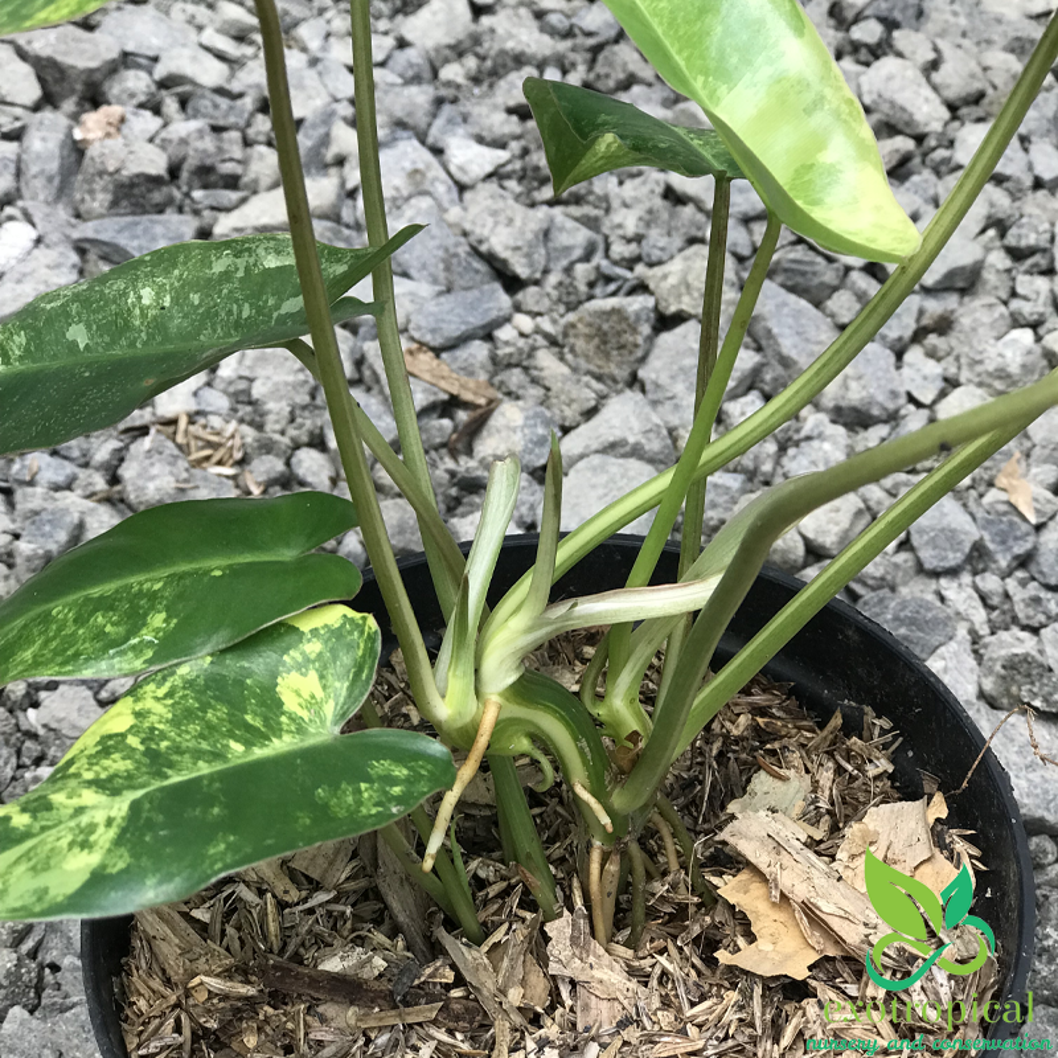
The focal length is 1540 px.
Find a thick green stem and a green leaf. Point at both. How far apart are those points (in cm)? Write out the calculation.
Thick green stem: pixel (697, 451), depth: about 36.8 cm
Green leaf: pixel (615, 138), depth: about 39.5 cm
Offset in the image plane: about 8.4 cm
Depth offset = 39.5 - 36.8 = 2.7 cm
Total distance = sqrt(offset in the image plane^2 + depth offset^2) = sqrt(8.4^2 + 2.7^2) = 8.8 cm
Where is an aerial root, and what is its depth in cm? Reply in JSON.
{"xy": [462, 782], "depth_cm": 34.5}
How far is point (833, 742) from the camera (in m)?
0.466
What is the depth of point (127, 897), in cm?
29.2
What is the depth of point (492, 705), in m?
0.359
